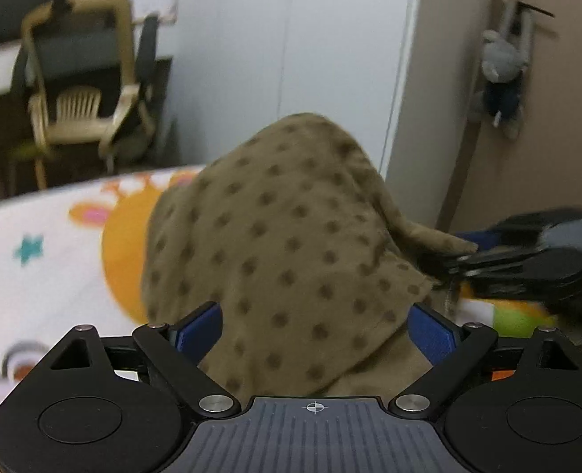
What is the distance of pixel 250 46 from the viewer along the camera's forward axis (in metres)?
0.97

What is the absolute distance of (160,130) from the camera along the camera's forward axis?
163.2 centimetres

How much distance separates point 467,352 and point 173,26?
5.440 ft

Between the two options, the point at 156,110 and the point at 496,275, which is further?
the point at 156,110

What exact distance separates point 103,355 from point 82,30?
1.38m

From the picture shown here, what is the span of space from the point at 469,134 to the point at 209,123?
1.01 meters

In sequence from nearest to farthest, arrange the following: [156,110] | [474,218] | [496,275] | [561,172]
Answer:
[496,275] → [561,172] → [474,218] → [156,110]

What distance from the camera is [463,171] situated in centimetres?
108.8

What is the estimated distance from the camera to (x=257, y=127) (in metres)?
1.09

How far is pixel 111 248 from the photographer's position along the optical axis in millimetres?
307

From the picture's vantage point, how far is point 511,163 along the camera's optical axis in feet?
3.06

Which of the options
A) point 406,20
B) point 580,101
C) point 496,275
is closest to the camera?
point 496,275

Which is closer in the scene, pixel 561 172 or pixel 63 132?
pixel 561 172

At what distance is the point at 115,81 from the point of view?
3.272 feet

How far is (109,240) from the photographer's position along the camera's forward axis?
1.038ft

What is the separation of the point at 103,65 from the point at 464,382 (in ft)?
4.92

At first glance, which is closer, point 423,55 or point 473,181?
point 423,55

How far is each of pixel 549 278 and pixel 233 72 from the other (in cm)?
116.1

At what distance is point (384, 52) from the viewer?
65.8 centimetres

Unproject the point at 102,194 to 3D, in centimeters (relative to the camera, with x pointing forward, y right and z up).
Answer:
(37.3, -24.1, 5.1)

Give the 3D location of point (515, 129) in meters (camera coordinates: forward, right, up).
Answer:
(0.853, 0.715, 0.344)

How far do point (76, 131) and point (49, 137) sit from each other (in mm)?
138

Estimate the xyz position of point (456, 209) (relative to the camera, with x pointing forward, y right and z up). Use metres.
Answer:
(1.167, 0.632, 0.100)
